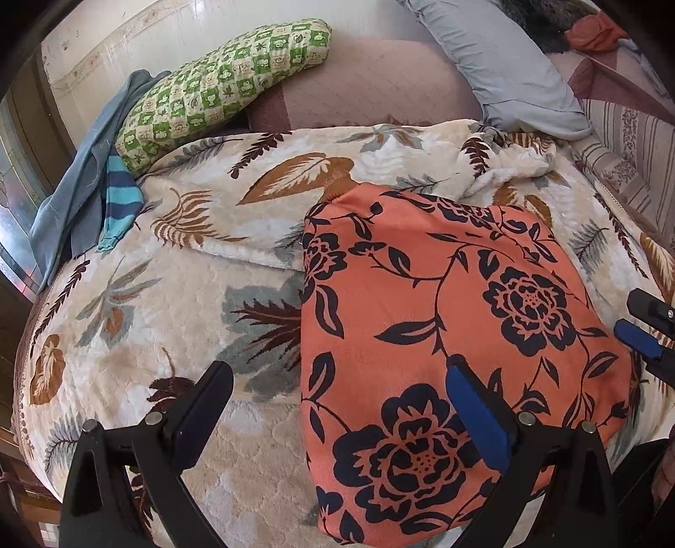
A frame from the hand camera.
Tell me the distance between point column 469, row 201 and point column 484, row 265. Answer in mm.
The distance of point column 469, row 201 from point column 484, row 265 is about 179 mm.

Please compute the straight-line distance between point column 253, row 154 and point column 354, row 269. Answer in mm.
The vector from point column 253, row 154 to point column 354, row 269 has a length of 371 mm.

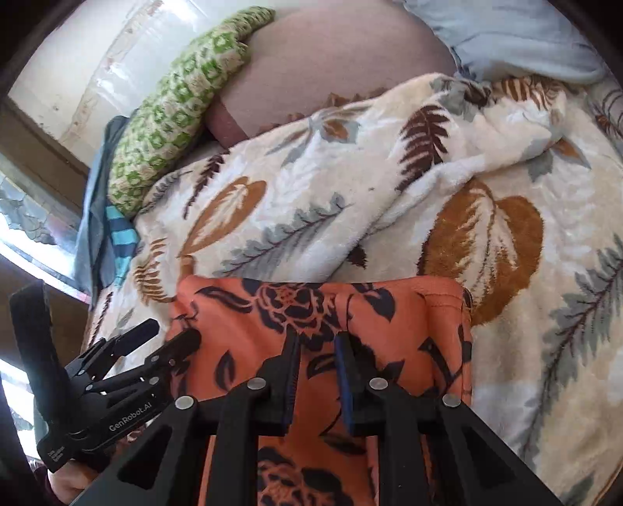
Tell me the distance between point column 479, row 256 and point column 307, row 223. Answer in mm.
The distance of point column 479, row 256 from point column 307, row 223 is about 159 mm.

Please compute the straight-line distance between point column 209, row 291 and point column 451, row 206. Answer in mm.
The vector from point column 209, row 291 to point column 451, row 206 has a length of 211 mm.

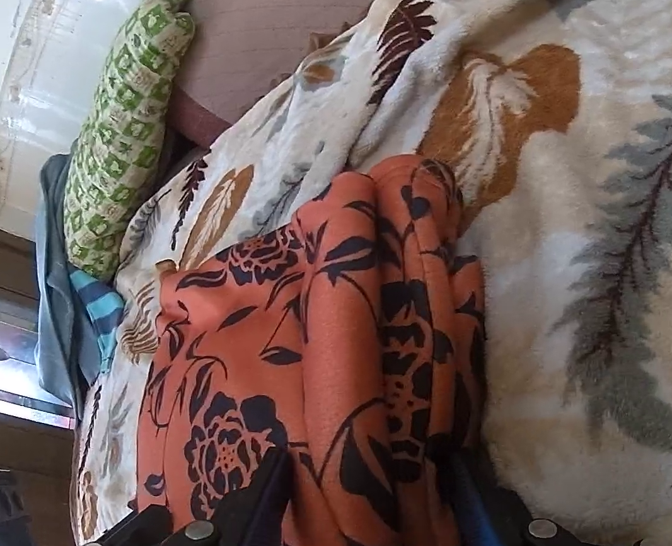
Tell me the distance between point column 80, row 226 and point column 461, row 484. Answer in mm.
The distance of point column 80, row 226 from point column 461, row 484 is about 734 mm.

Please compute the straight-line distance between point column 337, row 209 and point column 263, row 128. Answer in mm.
The vector from point column 337, row 209 to point column 263, row 128 has a length of 325 mm.

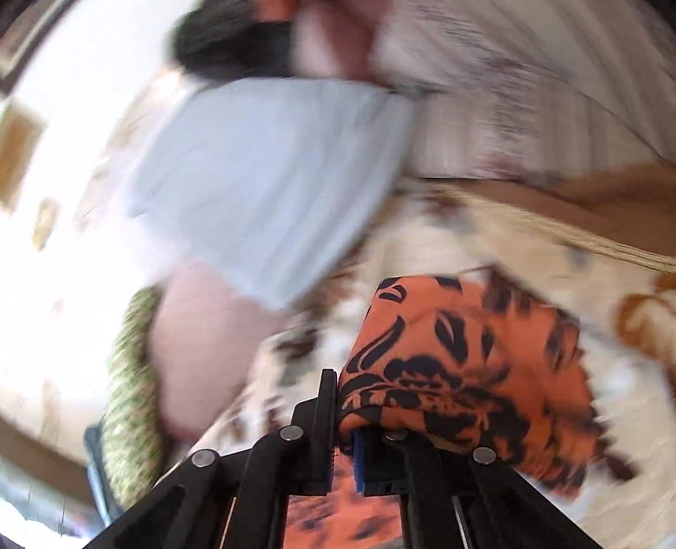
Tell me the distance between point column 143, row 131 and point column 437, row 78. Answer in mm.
The distance of point column 143, row 131 from point column 437, row 78 is about 663 mm.

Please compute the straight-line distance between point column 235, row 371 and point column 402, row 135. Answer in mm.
The vector from point column 235, row 371 to point column 402, row 135 has a length of 478 mm.

